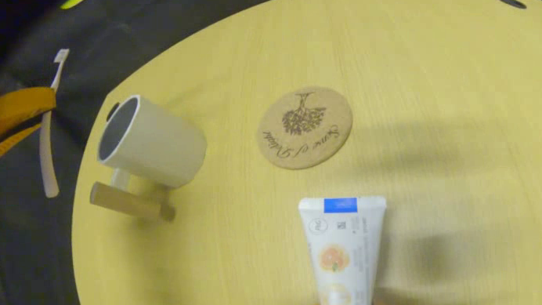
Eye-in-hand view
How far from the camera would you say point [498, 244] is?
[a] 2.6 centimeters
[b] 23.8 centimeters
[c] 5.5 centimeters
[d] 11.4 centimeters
[d] 11.4 centimeters

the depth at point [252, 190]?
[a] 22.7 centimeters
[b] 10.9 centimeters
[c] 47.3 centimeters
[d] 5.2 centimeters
[a] 22.7 centimeters

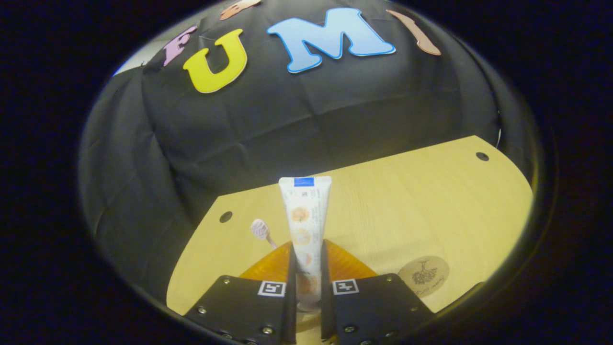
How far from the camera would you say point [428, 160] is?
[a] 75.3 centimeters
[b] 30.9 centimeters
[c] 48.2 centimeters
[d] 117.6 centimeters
[b] 30.9 centimeters

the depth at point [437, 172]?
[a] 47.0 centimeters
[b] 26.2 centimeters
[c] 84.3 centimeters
[b] 26.2 centimeters

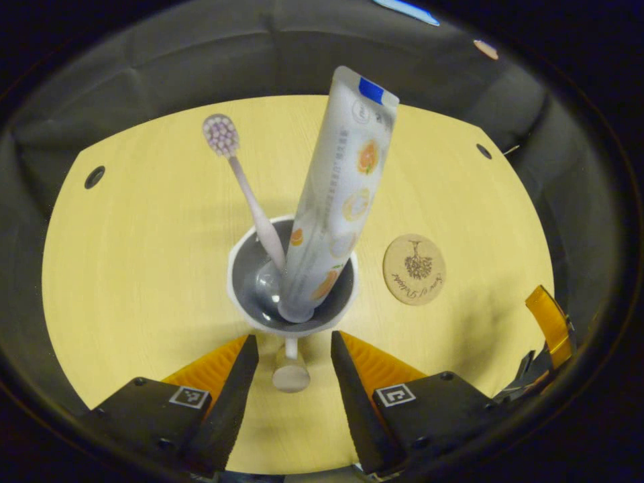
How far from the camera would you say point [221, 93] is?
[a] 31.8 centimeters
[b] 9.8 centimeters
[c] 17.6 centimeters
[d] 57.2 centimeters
[a] 31.8 centimeters

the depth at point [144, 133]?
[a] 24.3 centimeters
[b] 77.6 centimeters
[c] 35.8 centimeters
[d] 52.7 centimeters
[a] 24.3 centimeters

